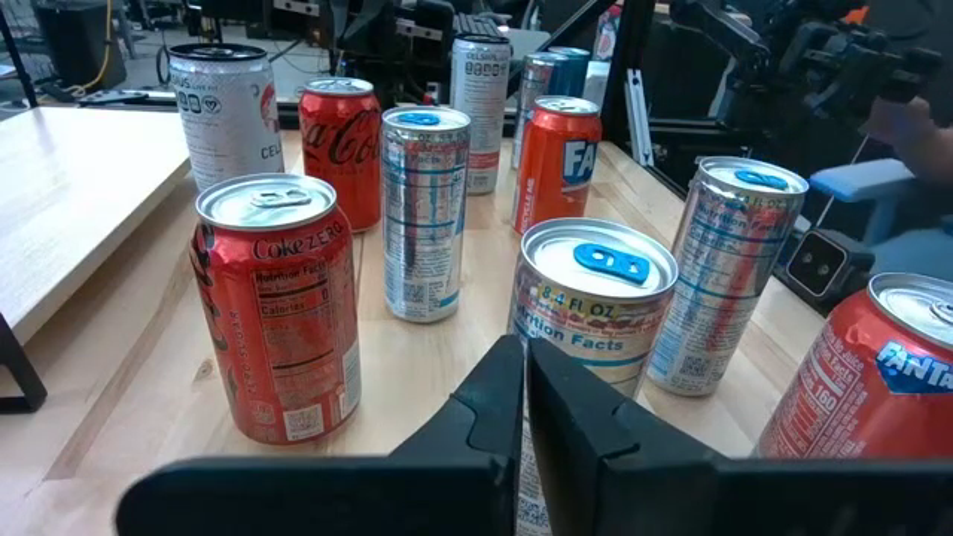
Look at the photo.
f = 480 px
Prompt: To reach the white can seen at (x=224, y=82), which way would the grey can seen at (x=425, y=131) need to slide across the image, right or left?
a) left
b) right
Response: a) left

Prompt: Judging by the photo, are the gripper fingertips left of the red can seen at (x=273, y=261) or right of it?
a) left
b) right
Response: b) right

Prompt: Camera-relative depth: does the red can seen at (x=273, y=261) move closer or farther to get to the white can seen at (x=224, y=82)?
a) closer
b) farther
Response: b) farther

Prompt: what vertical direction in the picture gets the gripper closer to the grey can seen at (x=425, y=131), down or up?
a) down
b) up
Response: b) up

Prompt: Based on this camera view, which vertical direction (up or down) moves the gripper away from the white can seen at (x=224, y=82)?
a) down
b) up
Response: a) down

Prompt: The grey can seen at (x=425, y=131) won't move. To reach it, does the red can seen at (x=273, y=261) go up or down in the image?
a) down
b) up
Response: b) up

